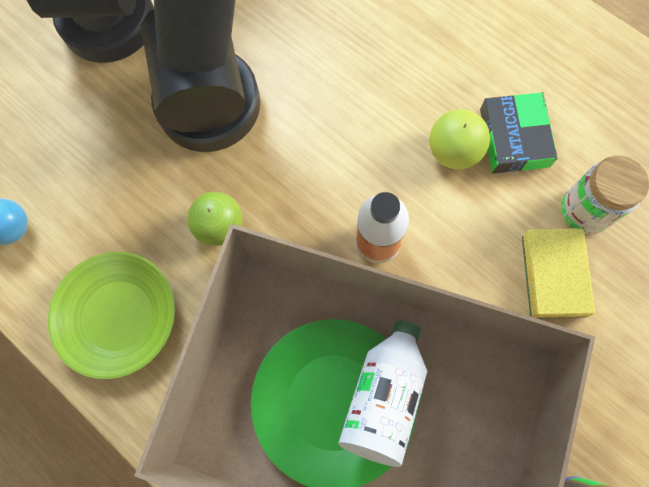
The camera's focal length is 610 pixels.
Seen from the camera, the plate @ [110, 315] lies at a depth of 73.2 cm.
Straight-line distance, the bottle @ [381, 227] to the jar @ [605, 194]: 24.3 cm.
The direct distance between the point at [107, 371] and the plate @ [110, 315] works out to 6.9 cm.
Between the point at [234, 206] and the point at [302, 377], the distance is 21.4 cm.
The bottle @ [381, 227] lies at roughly 63.5 cm from the camera.
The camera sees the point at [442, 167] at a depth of 77.3 cm.
